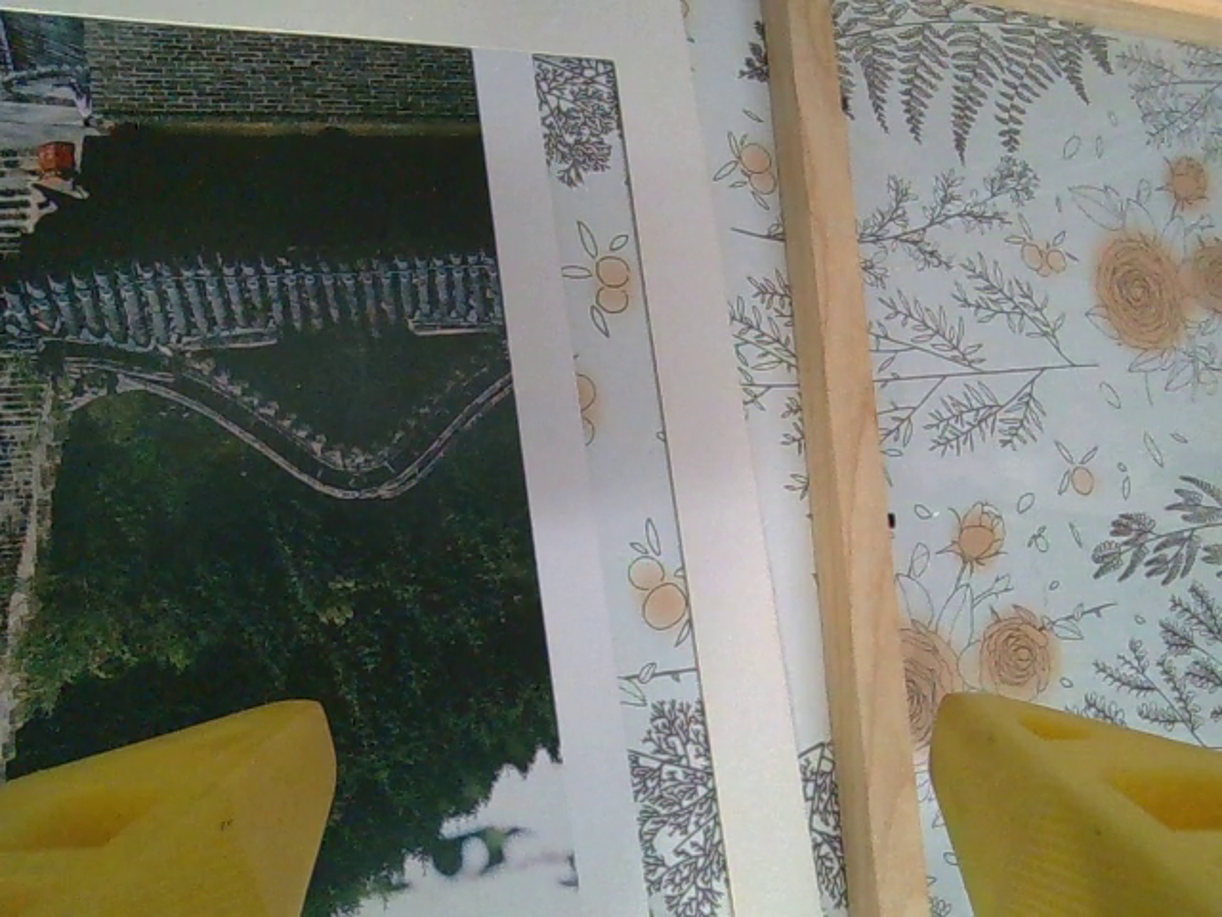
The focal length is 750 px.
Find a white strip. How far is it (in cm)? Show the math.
Location: (600, 807)
Edge pixels: (527, 487), (587, 479)
Apparent size = √((587 − 527)² + (487 − 479)²) = 61 px
Real size ≈ 1.6 cm
Depth = focal length × real size ÷ apparent size = 750 × 1.6 ÷ 61 = 19.7 cm
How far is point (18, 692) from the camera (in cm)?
15.2
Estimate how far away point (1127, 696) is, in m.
0.235
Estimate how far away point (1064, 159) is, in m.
0.262
